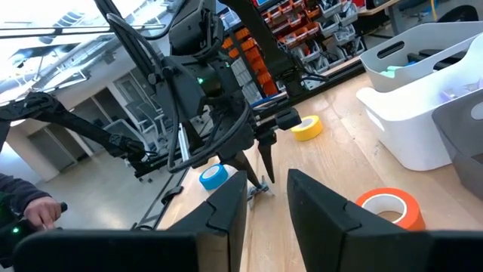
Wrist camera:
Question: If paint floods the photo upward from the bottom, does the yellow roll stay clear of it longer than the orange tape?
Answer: yes

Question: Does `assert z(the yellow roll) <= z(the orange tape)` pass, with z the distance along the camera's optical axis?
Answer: no

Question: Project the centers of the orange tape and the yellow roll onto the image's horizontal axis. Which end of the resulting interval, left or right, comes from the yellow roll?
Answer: left

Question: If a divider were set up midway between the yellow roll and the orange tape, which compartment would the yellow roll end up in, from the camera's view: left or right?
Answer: left

